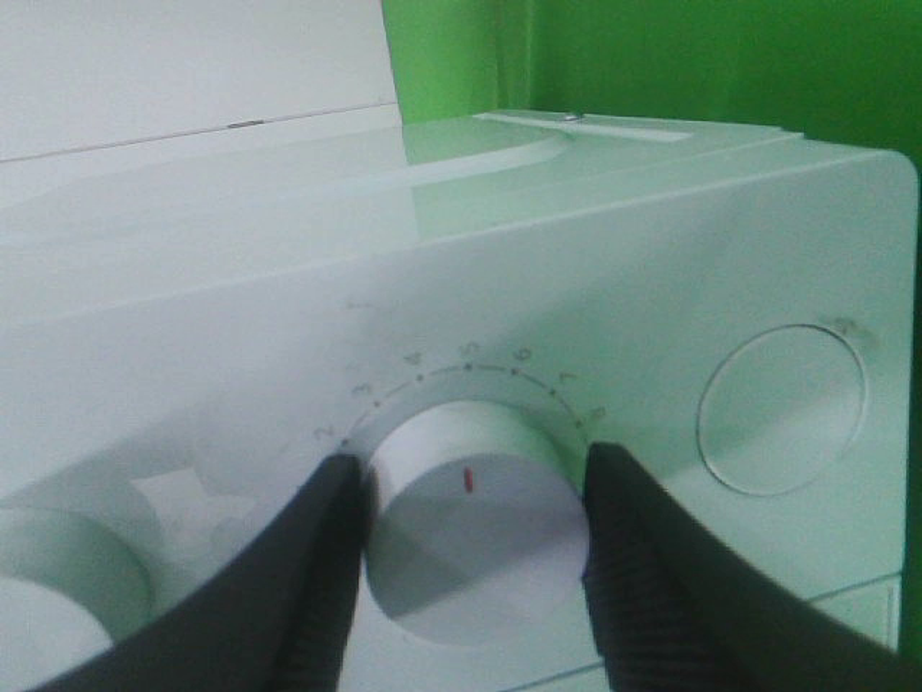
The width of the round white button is 35 mm.
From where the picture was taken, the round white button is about 135 mm away.
